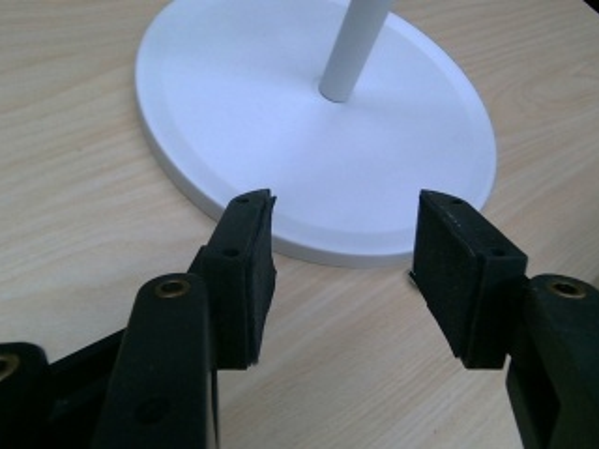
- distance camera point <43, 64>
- Point <43, 64> appears at a camera distance of 204 millimetres.
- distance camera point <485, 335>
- Point <485, 335> appears at a camera distance of 82 millimetres.
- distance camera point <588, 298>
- Point <588, 298> appears at a camera distance of 69 millimetres.
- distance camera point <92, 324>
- Point <92, 324> appears at a camera distance of 151 millimetres.
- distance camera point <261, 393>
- Point <261, 393> appears at a camera distance of 153 millimetres.
